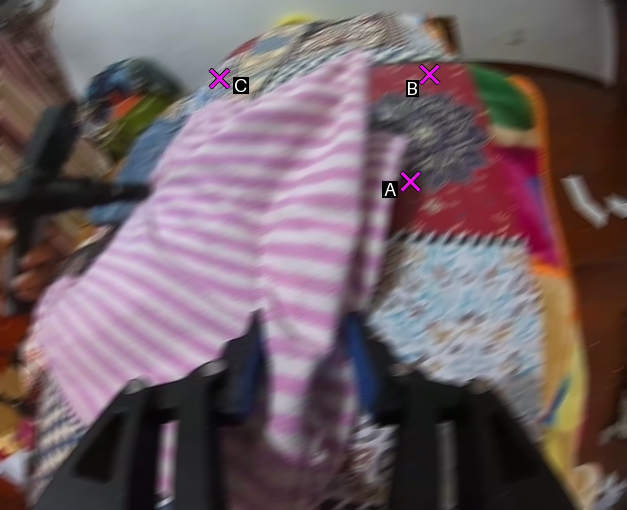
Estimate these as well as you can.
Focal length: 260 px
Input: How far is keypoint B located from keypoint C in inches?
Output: 22.6
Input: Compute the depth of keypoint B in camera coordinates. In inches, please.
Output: 8.3
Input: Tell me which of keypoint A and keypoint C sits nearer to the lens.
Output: keypoint A
